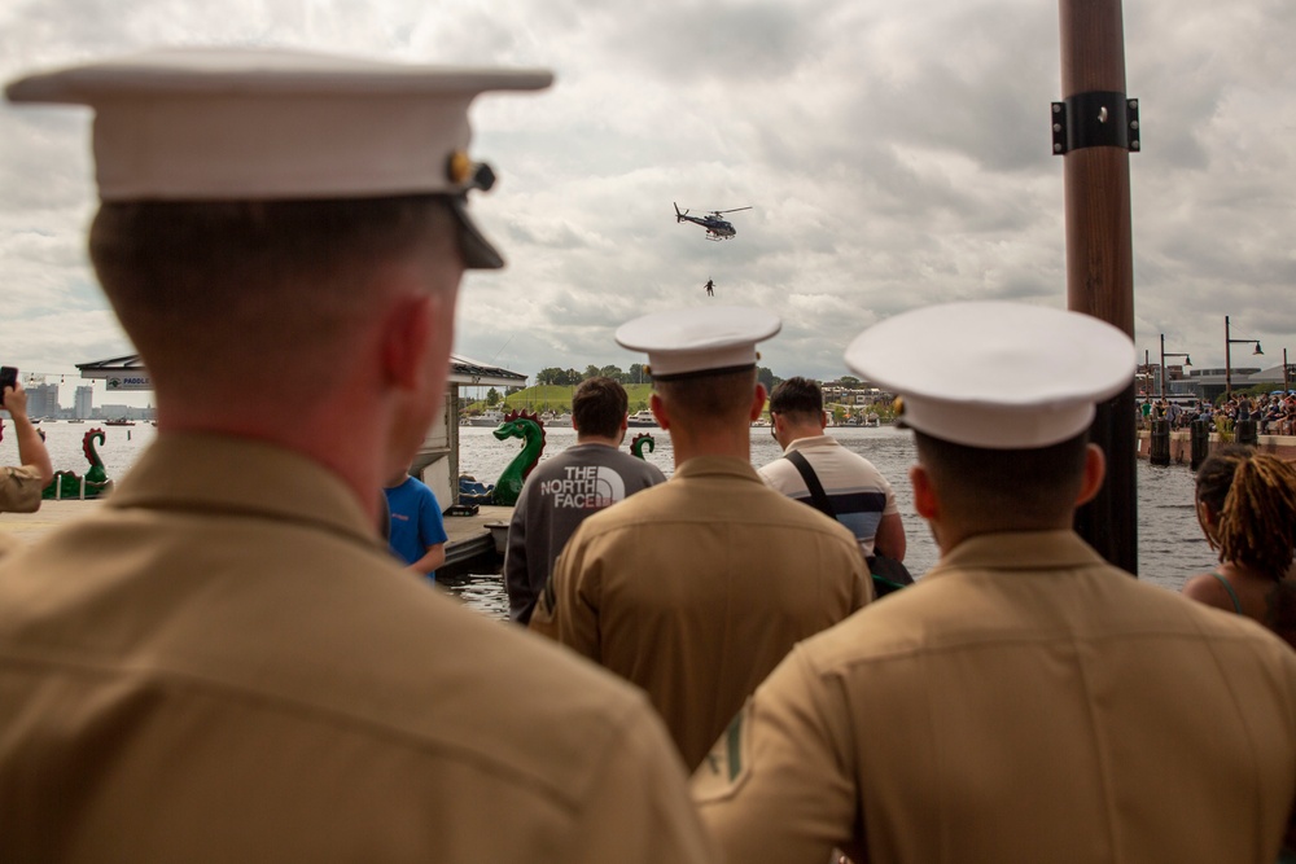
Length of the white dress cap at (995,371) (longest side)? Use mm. around 312 mm
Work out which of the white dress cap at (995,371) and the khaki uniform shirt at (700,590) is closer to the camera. the white dress cap
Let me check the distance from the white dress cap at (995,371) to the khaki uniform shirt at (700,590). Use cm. around 68.3 cm
